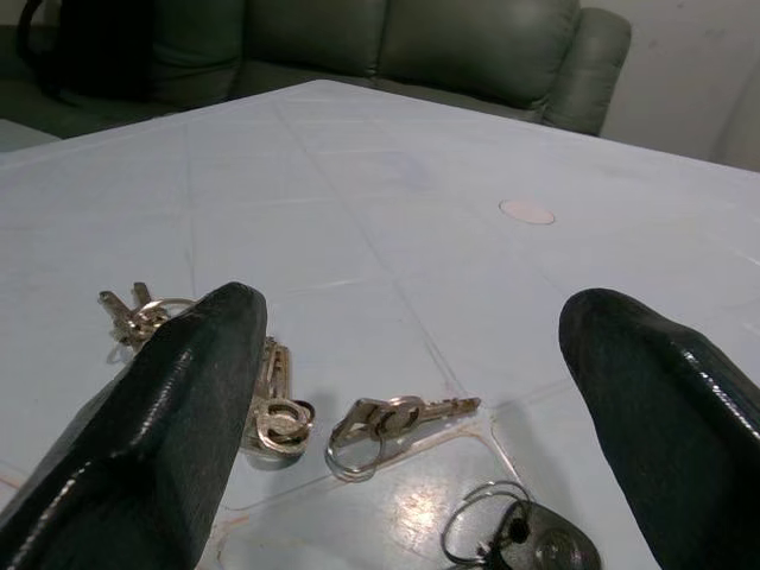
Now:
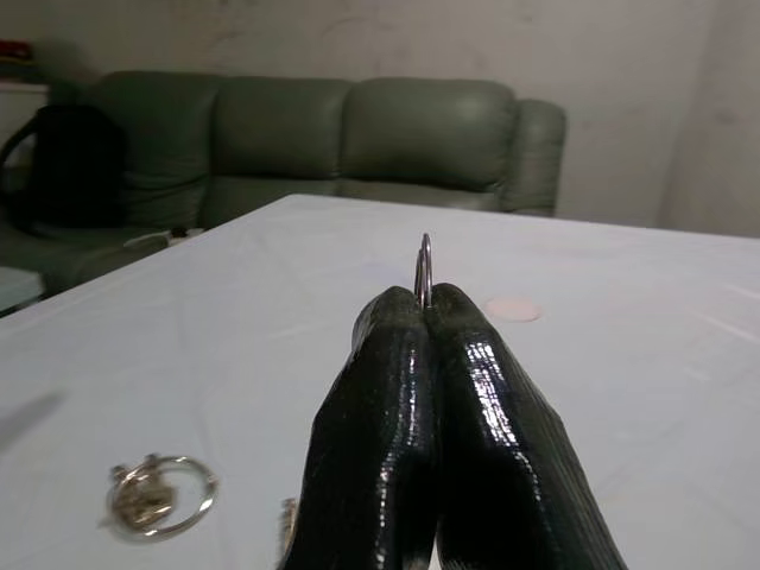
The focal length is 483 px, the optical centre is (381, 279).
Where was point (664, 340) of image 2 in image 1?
[682, 261]
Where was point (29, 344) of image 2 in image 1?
[33, 178]
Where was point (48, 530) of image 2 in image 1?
[34, 333]
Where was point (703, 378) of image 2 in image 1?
[714, 299]
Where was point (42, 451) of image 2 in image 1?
[35, 269]
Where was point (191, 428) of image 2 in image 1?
[182, 270]
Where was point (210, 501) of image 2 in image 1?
hidden
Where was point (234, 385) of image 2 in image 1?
[231, 240]
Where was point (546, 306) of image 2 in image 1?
[565, 214]
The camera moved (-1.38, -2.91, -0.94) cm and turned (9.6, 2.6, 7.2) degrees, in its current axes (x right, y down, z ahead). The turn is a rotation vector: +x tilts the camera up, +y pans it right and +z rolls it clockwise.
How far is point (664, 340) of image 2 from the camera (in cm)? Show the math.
In image 1: (682, 261)
Lens distortion: small
Without the rotation = (682, 261) rotated by (-9.6, -2.6, -7.2) degrees = (653, 306)
Parallax in y = 306 − 340 = -34 px
Pixels from centre = 306 − 279 = 27 px
Depth = (focal length × move down − pixels from centre × move ahead) ÷ parallax = (483 × (-2.91) − 27 × (-0.94)) ÷ (-34) = (-1405.53 − (-25.38)) ÷ (-34) = -1380.15 ÷ (-34) = 40.6 cm
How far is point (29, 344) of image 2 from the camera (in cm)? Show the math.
In image 1: (33, 178)
Lens distortion: small
Without the rotation = (33, 178) rotated by (-9.6, -2.6, -7.2) degrees = (-2, 304)
Parallax in y = 304 − 344 = -40 px
Pixels from centre = 304 − 279 = 25 px
Depth = (focal length × move down − pixels from centre × move ahead) ÷ parallax = (483 × (-2.91) − 25 × (-0.94)) ÷ (-40) = (-1405.53 − (-23.5)) ÷ (-40) = -1382.03 ÷ (-40) = 34.6 cm
